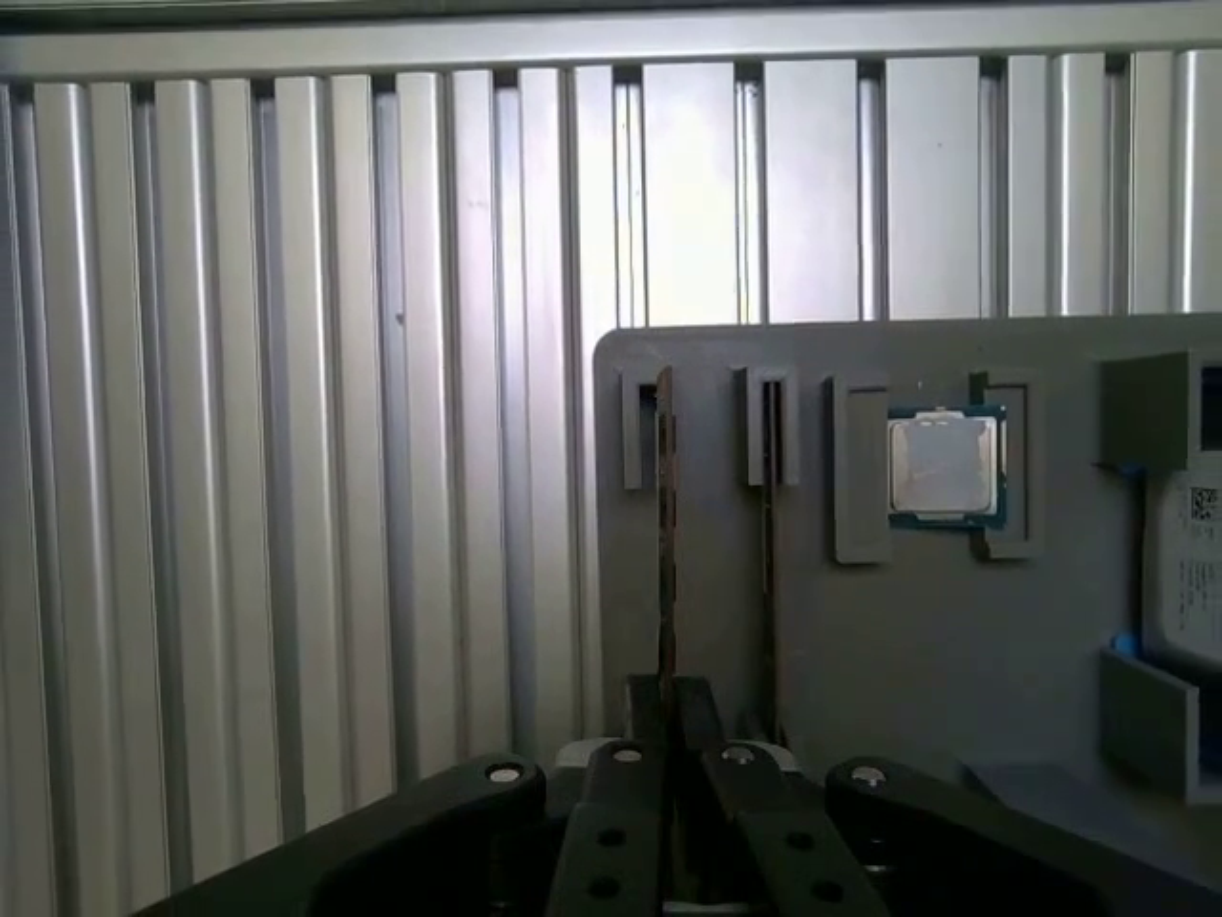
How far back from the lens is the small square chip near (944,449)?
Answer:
23 cm
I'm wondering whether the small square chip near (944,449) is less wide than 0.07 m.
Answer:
yep
